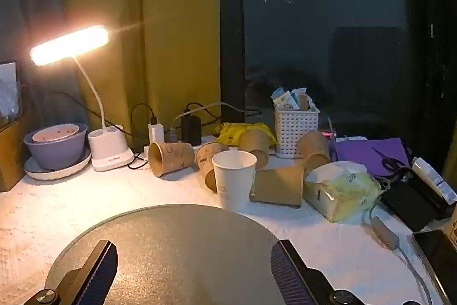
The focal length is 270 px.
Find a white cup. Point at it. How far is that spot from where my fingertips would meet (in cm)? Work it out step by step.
Where the fingertips would meet: pixel (196, 245), depth ≈ 12.9 cm
White cup: pixel (234, 167), depth ≈ 38.6 cm
Forward = object depth - fingertip depth = 38.6 - 12.9 = 25.7 cm
Right of the fingertips ≈ 5.8 cm
Down from the fingertips ≈ -4.4 cm
Straight-line distance = sqrt(forward^2 + right^2 + down^2) = sqrt(25.7^2 + 5.8^2 + (-4.4)^2) = 26.7 cm
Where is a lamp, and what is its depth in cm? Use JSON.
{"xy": [110, 152], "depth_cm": 61.8}
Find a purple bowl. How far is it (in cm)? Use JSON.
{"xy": [55, 154], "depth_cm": 53.0}
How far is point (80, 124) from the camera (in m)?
0.621
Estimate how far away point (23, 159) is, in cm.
55.8
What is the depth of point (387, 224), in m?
0.336
